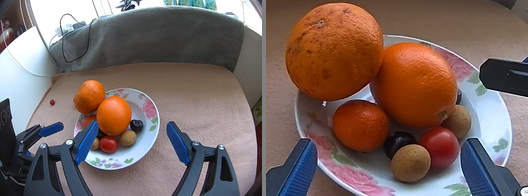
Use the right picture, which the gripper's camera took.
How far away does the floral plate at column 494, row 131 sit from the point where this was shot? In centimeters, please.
20.3 cm

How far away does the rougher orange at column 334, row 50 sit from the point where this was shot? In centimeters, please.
15.4 cm

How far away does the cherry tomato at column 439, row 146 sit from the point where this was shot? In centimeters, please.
17.7 cm

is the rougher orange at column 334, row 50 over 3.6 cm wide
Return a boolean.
True

